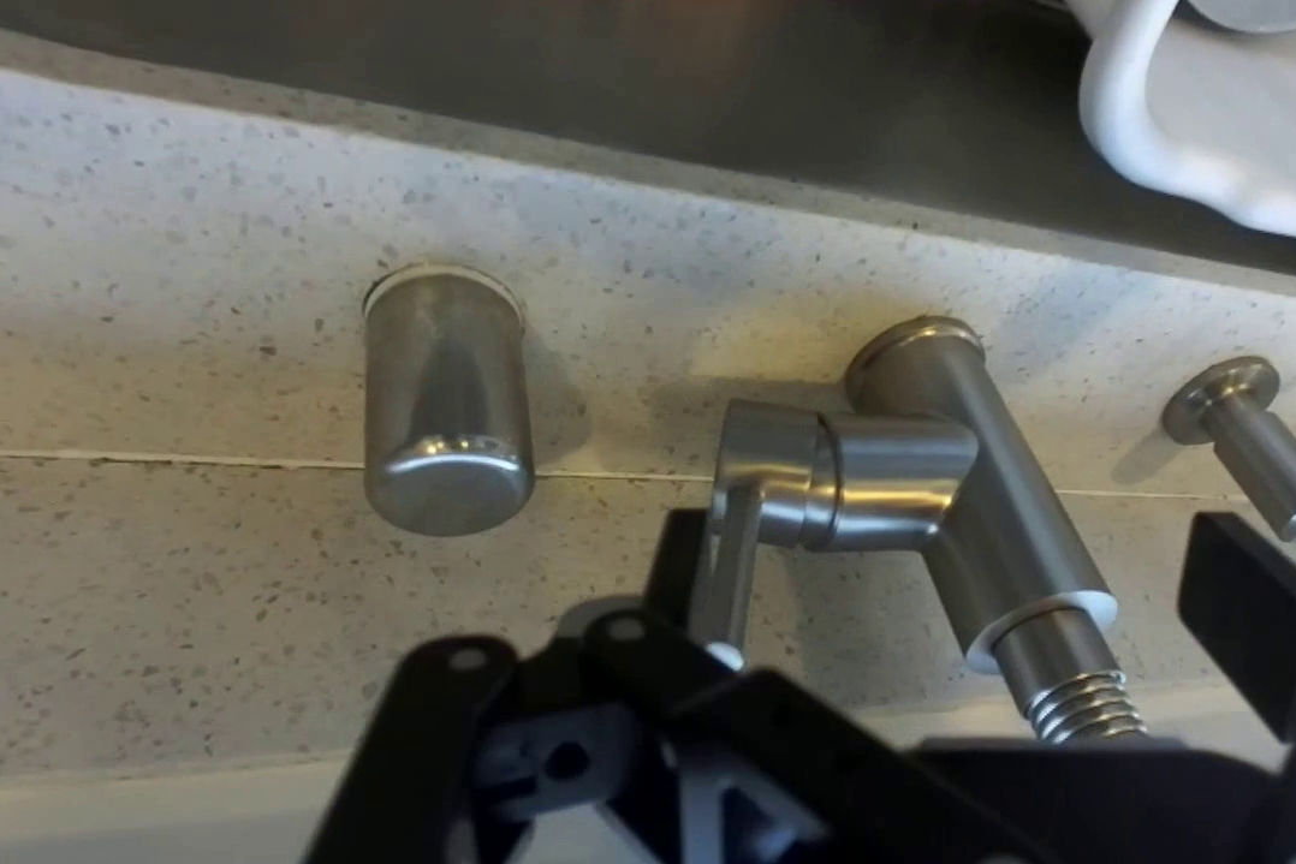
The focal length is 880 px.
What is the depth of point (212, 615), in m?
0.250
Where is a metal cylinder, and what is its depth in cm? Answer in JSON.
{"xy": [446, 394], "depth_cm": 22.8}
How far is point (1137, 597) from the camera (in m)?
0.391
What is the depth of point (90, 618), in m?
0.239
